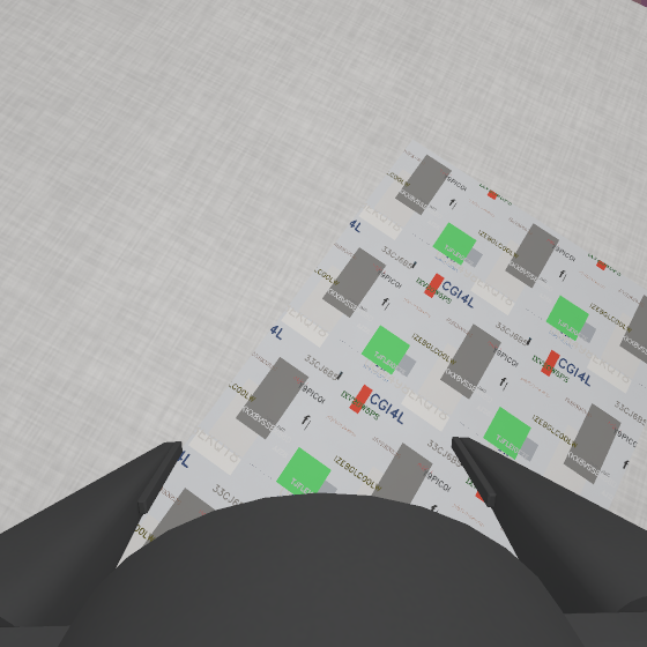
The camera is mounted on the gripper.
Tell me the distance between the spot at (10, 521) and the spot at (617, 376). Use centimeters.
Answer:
33.6
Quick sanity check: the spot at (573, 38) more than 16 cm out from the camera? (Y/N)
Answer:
Y
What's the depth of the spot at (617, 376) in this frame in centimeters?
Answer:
24.3
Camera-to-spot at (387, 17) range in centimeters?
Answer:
29.2
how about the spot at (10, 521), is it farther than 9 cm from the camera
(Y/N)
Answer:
Y
